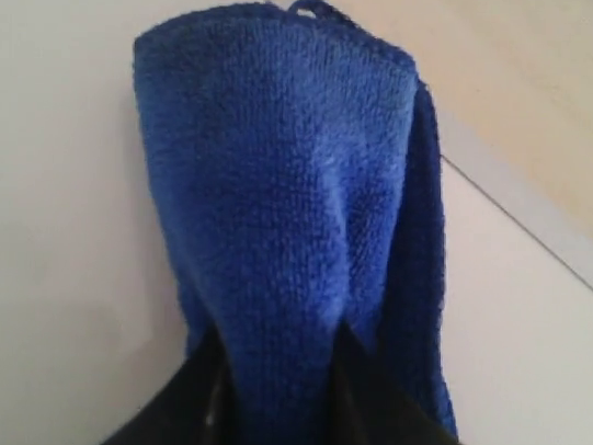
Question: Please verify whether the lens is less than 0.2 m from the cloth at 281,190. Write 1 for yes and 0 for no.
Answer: 1

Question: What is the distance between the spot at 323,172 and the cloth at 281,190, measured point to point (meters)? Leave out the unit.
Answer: 0.009

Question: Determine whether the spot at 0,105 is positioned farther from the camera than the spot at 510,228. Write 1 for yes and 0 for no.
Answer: 0

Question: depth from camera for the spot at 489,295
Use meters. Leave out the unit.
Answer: 0.169

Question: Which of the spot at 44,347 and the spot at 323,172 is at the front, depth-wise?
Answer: spot at 323,172

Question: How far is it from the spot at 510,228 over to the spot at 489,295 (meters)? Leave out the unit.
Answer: 0.025

